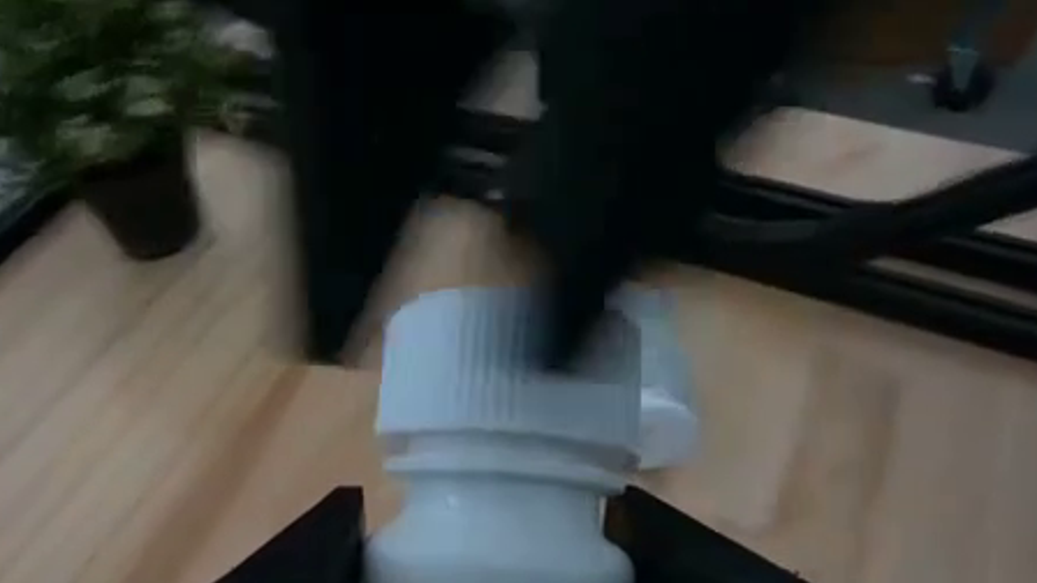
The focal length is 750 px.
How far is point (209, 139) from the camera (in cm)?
61.1
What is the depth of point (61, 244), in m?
0.547
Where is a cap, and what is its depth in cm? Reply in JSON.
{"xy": [468, 382], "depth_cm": 8.8}
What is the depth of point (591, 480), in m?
0.087
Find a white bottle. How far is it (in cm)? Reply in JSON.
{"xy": [498, 579], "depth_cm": 8.0}
